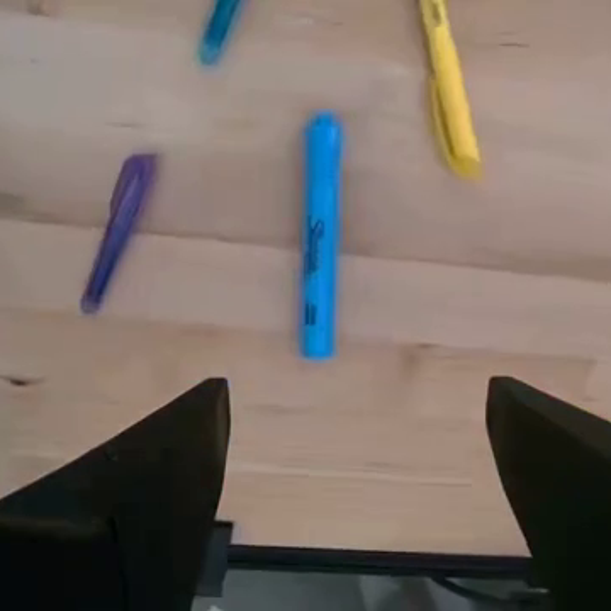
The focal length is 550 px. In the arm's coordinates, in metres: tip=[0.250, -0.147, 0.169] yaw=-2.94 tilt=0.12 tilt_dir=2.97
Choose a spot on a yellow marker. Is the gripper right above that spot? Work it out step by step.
Yellow marker: at (445, 85)
Going straight down, the gripper lands at: (294, 212)
Error right in the image ≈ 0.069 m
Error up in the image ≈ 0.058 m
Image right, in the arm's axes = (cos(yaw), sin(yaw)) = (cos(-2.94), sin(-2.94)) = (-0.980, -0.200)
Image up, in the arm's axes = (-sin(yaw), cos(yaw)) = (0.200, -0.980)
Move = error right × image right + error up × image up = 0.069 × (-0.980, -0.200) + 0.058 × (0.200, -0.980) = (-0.056, -0.071) m
Goal = tip + move = (0.250, -0.147) + (-0.056, -0.071) = (0.194, -0.218) m
Distance to move = √((-0.056)² + (-0.071)²) = 0.090 m
Lined up (within 0.02 m)? 0.090 ≥ 0.02, so no
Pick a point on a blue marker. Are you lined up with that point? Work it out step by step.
Blue marker: at (321, 235)
Going straight down, the gripper lands at: (294, 212)
Error right in the image ≈ 0.012 m
Error up in the image ≈ -0.008 m
Image right, in the arm's axes = (cos(yaw), sin(yaw)) = (cos(-2.94), sin(-2.94)) = (-0.980, -0.200)
Image up, in the arm's axes = (-sin(yaw), cos(yaw)) = (0.200, -0.980)
Move = error right × image right + error up × image up = 0.012 × (-0.980, -0.200) + (-0.008) × (0.200, -0.980) = (-0.013, 0.005) m
Goal = tip + move = (0.250, -0.147) + (-0.013, 0.005) = (0.237, -0.142) m
Distance to move = √((-0.013)² + 0.005²) = 0.014 m
Lined up (within 0.02 m)? 0.014 < 0.02, so yes
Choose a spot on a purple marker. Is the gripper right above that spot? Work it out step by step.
Purple marker: at (117, 233)
Going straight down, the gripper lands at: (294, 212)
Error right in the image ≈ -0.086 m
Error up in the image ≈ -0.007 m
Image right, in the arm's axes = (cos(yaw), sin(yaw)) = (cos(-2.94), sin(-2.94)) = (-0.980, -0.200)
Image up, in the arm's axes = (-sin(yaw), cos(yaw)) = (0.200, -0.980)
Move = error right × image right + error up × image up = -0.086 × (-0.980, -0.200) + (-0.007) × (0.200, -0.980) = (0.083, 0.024) m
Goal = tip + move = (0.250, -0.147) + (0.083, 0.024) = (0.333, -0.123) m
Distance to move = √(0.083² + 0.024²) = 0.086 m
Lined up (within 0.02 m)? 0.086 ≥ 0.02, so no
